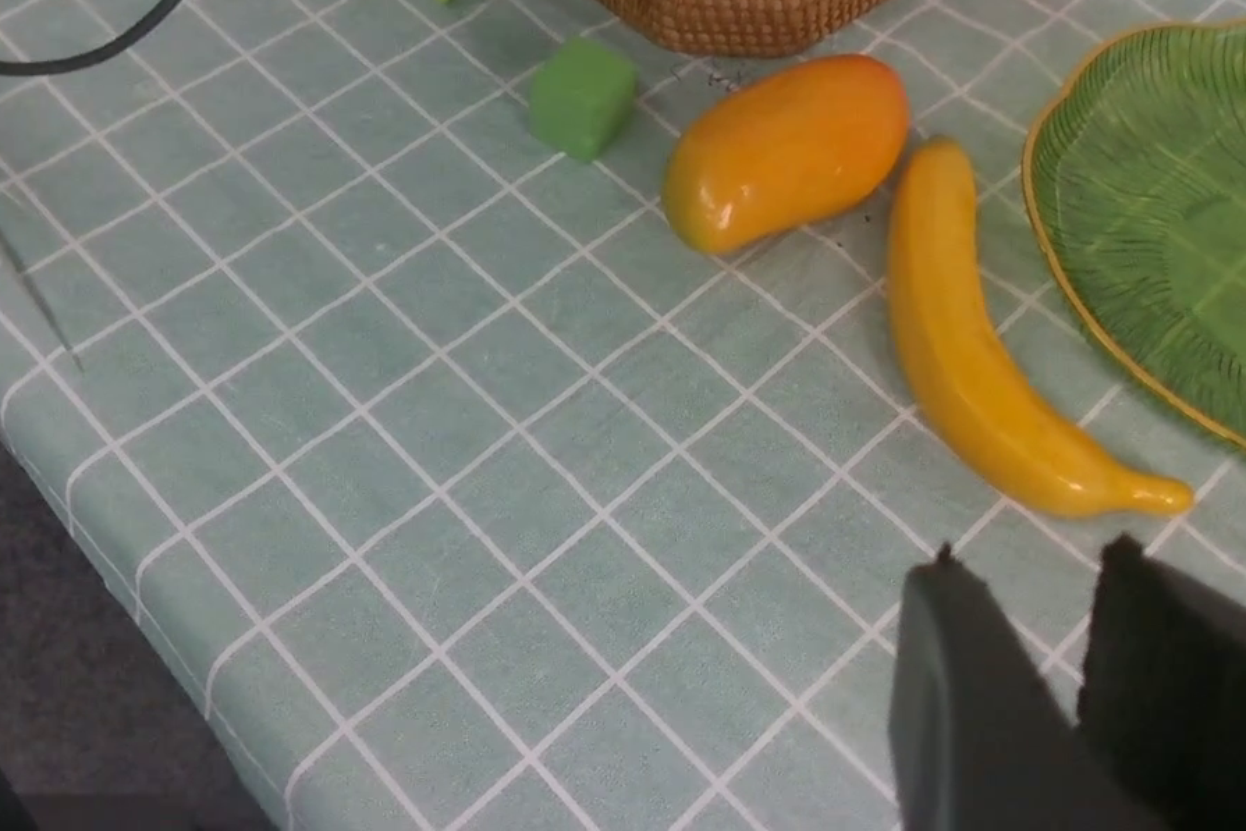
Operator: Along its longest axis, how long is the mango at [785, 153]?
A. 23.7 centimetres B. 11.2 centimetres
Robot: B.
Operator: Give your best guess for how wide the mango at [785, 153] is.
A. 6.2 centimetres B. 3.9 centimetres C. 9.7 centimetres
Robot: A.
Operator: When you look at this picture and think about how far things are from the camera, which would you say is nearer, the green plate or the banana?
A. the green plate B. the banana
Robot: B.
